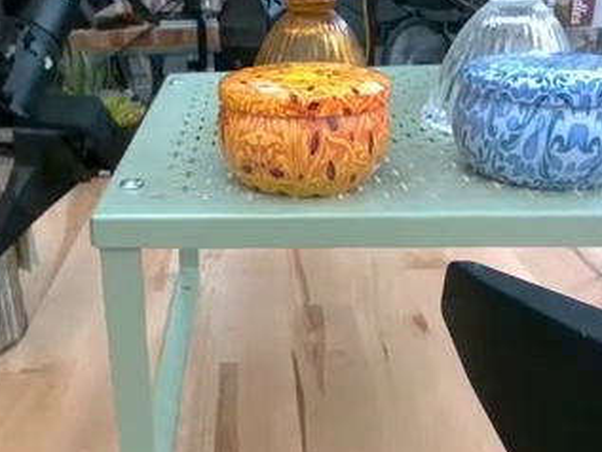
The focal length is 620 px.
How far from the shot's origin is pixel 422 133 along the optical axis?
11.20 inches

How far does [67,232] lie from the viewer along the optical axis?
514 millimetres

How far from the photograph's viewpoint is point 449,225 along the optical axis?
0.207m

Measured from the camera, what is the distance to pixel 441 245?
0.694 ft

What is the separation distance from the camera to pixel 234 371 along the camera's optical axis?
1.197ft

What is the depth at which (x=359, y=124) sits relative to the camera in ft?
0.662

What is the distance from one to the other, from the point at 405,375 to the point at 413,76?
175 millimetres

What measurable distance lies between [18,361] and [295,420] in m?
0.173

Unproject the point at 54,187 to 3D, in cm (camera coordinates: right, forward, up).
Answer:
(-14.9, 35.1, 2.3)

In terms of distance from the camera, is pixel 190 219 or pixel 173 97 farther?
pixel 173 97

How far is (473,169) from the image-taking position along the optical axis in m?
0.241

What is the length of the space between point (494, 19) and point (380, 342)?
7.88 inches

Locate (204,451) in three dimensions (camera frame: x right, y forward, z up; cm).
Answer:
(-5.0, 30.9, -11.3)

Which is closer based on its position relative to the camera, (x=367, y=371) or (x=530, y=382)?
(x=530, y=382)

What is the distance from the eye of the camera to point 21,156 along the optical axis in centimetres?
33.0

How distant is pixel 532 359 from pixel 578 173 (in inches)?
5.28

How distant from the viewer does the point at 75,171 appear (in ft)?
1.189

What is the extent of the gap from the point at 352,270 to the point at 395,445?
0.554 feet

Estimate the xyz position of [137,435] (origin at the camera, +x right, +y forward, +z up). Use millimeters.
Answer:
(-68, 250, -87)

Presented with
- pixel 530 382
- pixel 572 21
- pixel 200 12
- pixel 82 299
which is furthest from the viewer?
pixel 200 12

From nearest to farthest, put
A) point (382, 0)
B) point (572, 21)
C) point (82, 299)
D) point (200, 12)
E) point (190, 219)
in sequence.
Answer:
point (190, 219)
point (572, 21)
point (82, 299)
point (200, 12)
point (382, 0)

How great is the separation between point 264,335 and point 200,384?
6.0 cm

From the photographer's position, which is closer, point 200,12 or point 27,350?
point 27,350
